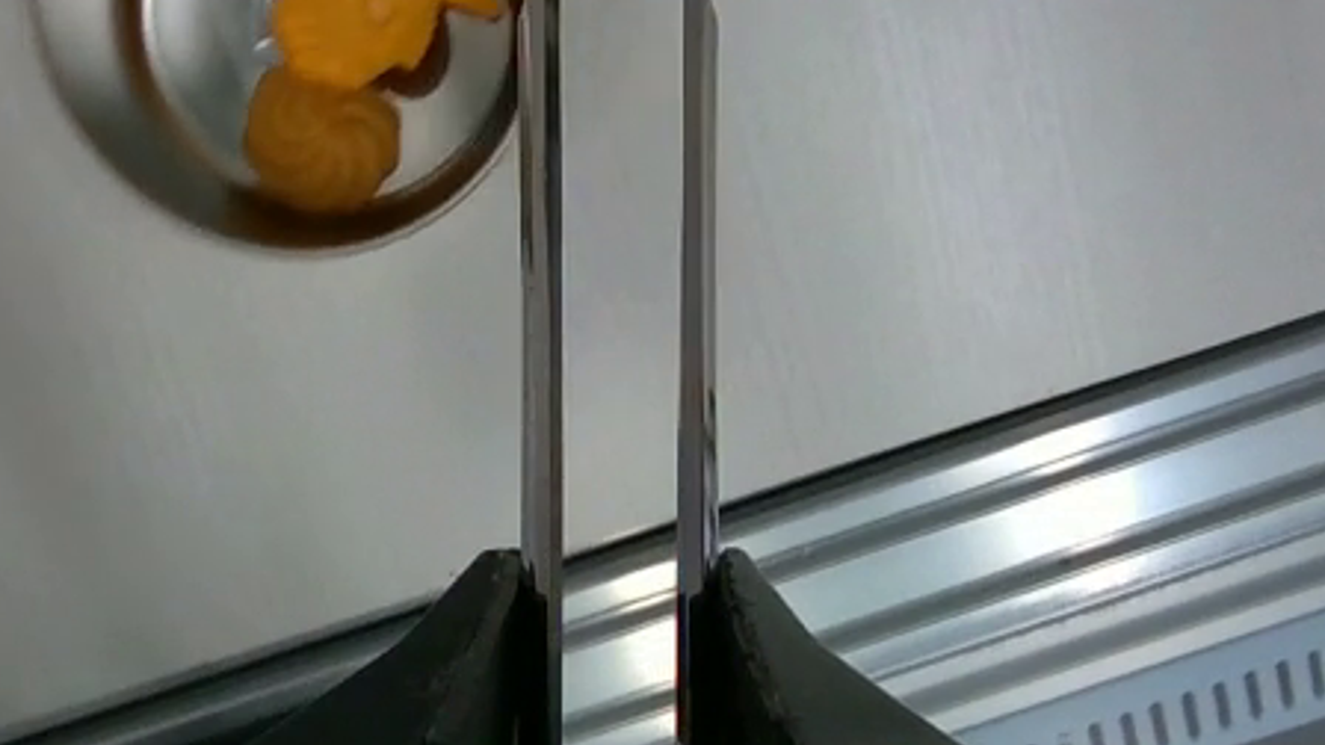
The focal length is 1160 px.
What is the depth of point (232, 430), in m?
0.34
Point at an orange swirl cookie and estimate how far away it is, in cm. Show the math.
Position in the image: (317, 146)
Edge pixels: (246, 128), (395, 165)
Size in the image = √((395 - 246)² + (165 - 128)²) = 154 px
True size ≈ 4.0 cm
Distance = focal length · true size / size in the image = 1160 · 4.0 / 154 = 30.1 cm
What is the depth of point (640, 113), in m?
0.33
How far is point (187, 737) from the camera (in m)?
0.36
